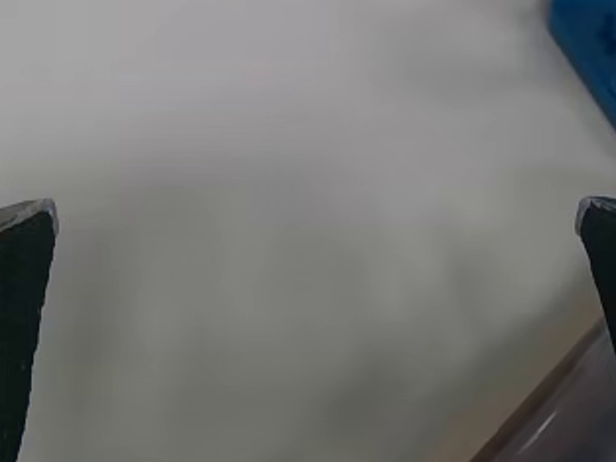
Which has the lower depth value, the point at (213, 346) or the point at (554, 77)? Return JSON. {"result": "point at (213, 346)"}
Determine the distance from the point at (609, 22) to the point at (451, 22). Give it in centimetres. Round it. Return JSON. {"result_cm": 4}
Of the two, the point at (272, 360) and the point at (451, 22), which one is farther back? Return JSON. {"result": "point at (451, 22)"}
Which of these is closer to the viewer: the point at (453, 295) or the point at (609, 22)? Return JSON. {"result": "point at (453, 295)"}
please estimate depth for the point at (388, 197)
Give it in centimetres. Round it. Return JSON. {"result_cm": 20}
